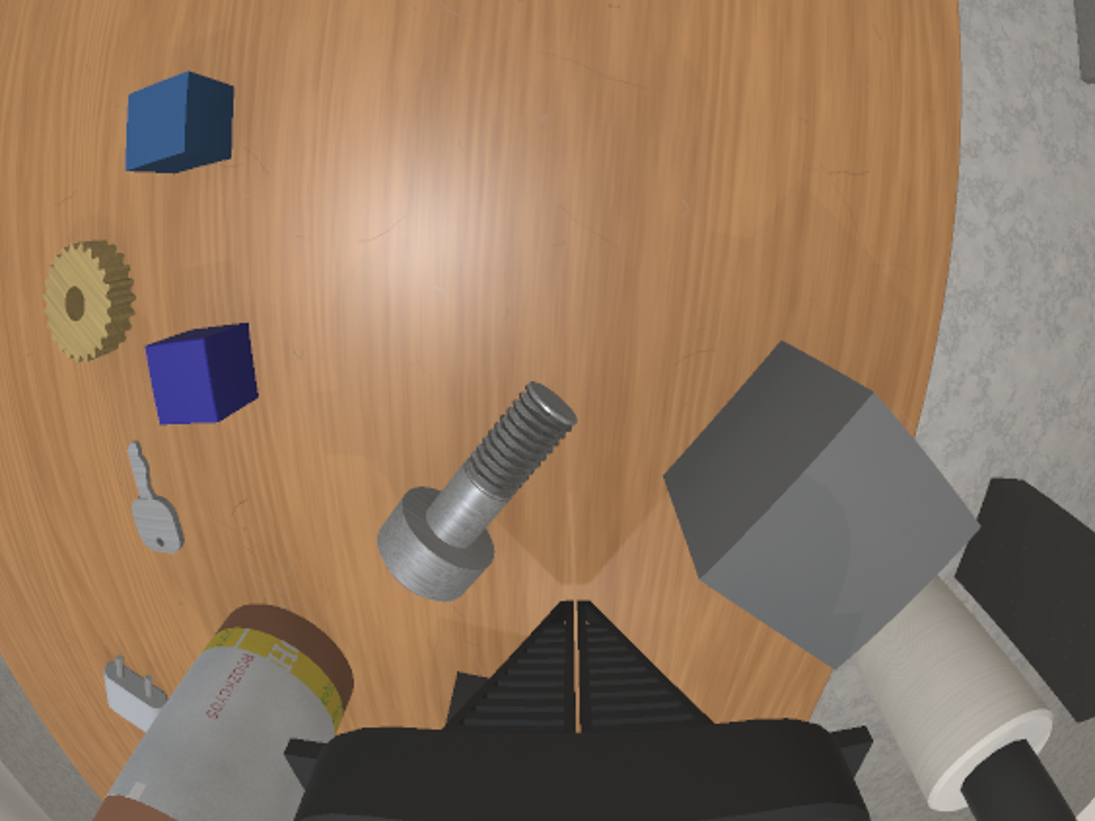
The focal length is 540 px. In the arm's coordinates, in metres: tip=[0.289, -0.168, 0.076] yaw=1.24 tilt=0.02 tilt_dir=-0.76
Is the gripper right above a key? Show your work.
Key: at (152, 508)
Where the gripper would land: (575, 591)
Error right in the image ~ -0.155 m
Error up in the image ~ 0.032 m
Image right, in the arm's axes = (cos(yaw), sin(yaw)) = (cos(1.24), sin(1.24)) = (0.325, 0.946)
Image up, in the arm's axes = (-sin(yaw), cos(yaw)) = (-0.946, 0.325)
Move = error right * image right + error up * image up = -0.155 * (0.325, 0.946) + 0.032 * (-0.946, 0.325) = (-0.081, -0.136) m
Goal = tip + move = (0.289, -0.168) + (-0.081, -0.136) = (0.208, -0.304) m
Distance to move = sqrt((-0.081)**2 + (-0.136)**2) = 0.158 m
Lined up (within 0.02 m)? 0.158 >= 0.02, so no
